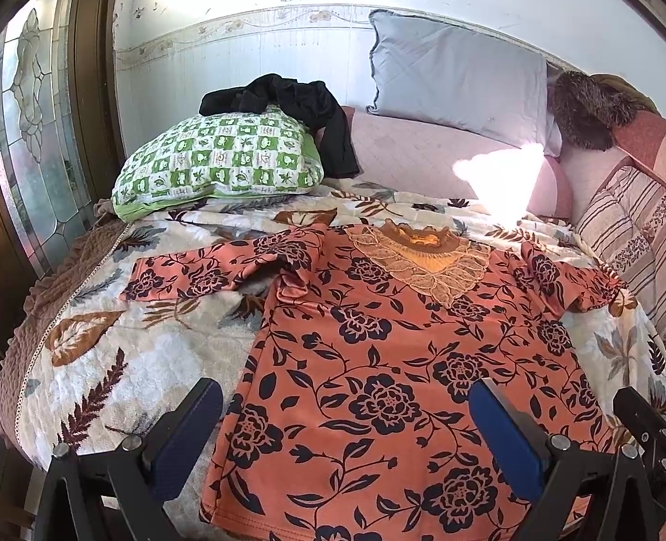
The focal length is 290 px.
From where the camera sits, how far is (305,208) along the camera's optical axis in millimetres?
640

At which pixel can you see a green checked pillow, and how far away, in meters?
(217, 161), 0.554 meters

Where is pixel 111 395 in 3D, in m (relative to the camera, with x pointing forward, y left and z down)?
(0.258, 0.280, 0.146)

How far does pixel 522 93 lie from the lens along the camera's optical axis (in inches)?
25.02

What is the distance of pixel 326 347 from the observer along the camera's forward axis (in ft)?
1.120

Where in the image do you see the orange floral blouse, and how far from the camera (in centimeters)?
(407, 374), 30.9 centimeters

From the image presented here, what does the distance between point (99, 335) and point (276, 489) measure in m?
0.339

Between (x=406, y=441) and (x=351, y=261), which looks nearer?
(x=406, y=441)

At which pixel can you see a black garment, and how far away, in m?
(298, 109), 0.668 m

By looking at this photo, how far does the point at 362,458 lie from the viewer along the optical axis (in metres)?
0.234

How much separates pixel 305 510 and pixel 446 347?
0.850ft

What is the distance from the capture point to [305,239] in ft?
1.453

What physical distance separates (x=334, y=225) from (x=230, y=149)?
28.1cm

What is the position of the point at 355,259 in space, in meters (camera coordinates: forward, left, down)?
(0.495, -0.039, -0.018)

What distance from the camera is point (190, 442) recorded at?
0.075 metres

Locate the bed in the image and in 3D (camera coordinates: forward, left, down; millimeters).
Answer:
(122,365), at (296, 280, 117)

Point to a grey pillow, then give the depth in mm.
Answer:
[459,80], 657 mm

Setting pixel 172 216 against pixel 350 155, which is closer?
pixel 172 216

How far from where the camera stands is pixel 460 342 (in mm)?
348

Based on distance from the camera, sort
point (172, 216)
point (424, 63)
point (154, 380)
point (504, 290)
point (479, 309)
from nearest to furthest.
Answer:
point (154, 380) → point (479, 309) → point (504, 290) → point (172, 216) → point (424, 63)

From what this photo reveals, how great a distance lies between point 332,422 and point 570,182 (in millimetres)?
1031

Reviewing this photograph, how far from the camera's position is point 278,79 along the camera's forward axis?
0.656 m
